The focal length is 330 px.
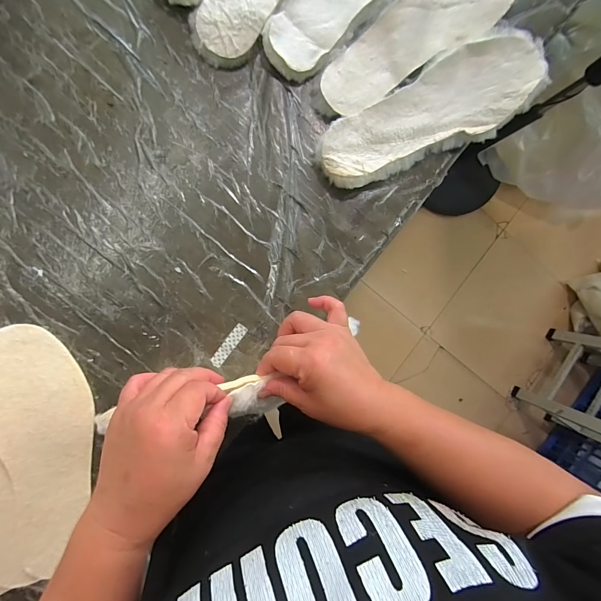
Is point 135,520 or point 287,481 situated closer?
point 135,520

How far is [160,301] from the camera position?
0.384 meters

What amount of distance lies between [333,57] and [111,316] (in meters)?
0.385

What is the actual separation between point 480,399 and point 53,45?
1.522 metres

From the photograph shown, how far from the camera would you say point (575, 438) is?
50.93 inches

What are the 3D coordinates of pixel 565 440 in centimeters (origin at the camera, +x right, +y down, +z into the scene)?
(105.5, 55.7, 132.2)

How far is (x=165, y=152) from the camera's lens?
0.377 m

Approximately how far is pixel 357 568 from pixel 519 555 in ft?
0.324

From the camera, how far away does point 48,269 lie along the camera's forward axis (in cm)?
36.7

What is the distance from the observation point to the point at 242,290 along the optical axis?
0.395m

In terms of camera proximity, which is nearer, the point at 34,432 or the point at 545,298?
the point at 34,432

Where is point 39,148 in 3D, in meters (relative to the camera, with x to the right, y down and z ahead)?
(-0.281, -0.164, 0.358)

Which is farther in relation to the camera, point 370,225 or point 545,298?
point 545,298

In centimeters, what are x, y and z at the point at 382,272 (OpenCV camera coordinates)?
(31.0, -10.7, 125.8)

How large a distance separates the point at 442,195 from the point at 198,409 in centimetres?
119.6

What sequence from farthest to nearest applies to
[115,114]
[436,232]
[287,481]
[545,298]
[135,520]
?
[545,298] > [436,232] > [115,114] > [287,481] > [135,520]

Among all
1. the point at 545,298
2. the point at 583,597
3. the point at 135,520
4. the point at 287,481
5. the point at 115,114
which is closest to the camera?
the point at 583,597

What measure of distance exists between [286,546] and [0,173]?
44.9cm

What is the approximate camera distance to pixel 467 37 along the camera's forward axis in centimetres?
37.9

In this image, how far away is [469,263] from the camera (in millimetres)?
1267

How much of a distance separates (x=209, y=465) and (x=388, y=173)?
13.81 inches

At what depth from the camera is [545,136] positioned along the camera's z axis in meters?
1.054

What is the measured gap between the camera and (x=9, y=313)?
36.4cm
